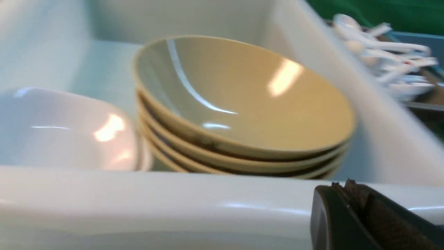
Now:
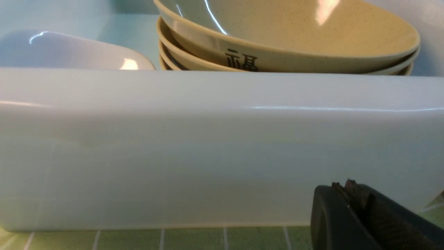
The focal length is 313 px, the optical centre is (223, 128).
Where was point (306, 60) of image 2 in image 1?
[259, 151]
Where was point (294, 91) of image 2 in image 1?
[243, 195]
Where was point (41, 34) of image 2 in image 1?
[31, 89]
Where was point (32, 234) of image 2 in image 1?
out of view
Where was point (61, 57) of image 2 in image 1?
[49, 110]
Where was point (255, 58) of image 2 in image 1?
[219, 145]
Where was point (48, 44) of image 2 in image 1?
[37, 98]
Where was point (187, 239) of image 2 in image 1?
out of view
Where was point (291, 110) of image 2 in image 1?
[240, 212]
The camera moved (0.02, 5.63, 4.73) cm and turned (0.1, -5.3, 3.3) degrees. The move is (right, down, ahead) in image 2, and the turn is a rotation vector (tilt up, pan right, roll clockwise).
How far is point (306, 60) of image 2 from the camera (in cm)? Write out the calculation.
Match in image 1: (259, 151)
Lens distortion: small
Corrected for the turn = (259, 151) rotated by (-0.1, 5.3, -3.3) degrees = (290, 149)
Parallax in y = 149 − 60 = 89 px
Pixels from centre = 149 − 128 = 21 px
Depth = (focal length × move down − pixels from centre × move ahead) / parallax = (313 × 5.63 − 21 × 4.73) / 89 = (1762.19 − 99.33) / 89 = 1662.86 / 89 = 18.7 cm
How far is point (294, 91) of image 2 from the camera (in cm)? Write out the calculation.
Match in image 1: (243, 195)
Lens distortion: small
Corrected for the turn = (243, 195) rotated by (-0.1, 5.3, -3.3) degrees = (276, 194)
Parallax in y = 194 − 91 = 103 px
Pixels from centre = 194 − 128 = 66 px
Depth = (focal length × move down − pixels from centre × move ahead) / parallax = (313 × 5.63 − 66 × 4.73) / 103 = (1762.19 − 312.18) / 103 = 1450.01 / 103 = 14.1 cm
